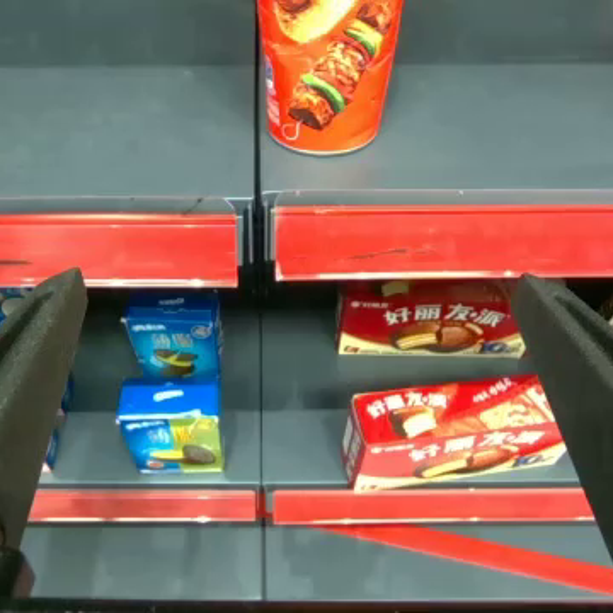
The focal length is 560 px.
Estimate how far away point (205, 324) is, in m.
0.583
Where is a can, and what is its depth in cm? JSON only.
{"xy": [327, 36], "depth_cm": 27.1}
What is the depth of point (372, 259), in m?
0.309
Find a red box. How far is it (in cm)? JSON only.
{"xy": [453, 431], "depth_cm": 53.7}
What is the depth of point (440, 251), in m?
0.308
